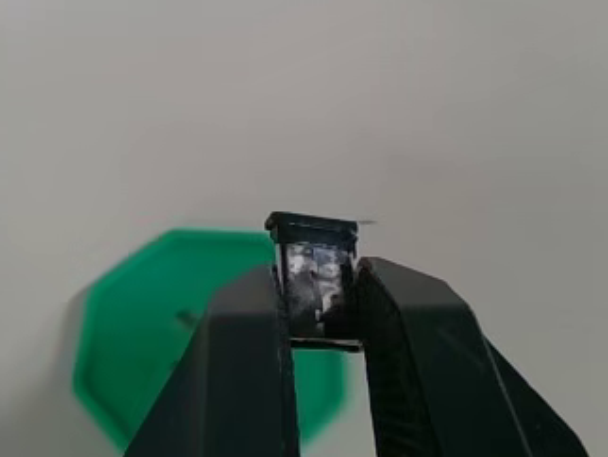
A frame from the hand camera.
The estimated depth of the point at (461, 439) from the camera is 0.07 meters.
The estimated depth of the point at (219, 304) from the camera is 0.08 meters.
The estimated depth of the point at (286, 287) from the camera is 0.10 meters.
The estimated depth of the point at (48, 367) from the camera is 0.14 meters.
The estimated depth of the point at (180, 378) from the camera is 0.07 meters.
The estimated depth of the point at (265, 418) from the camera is 0.07 meters.
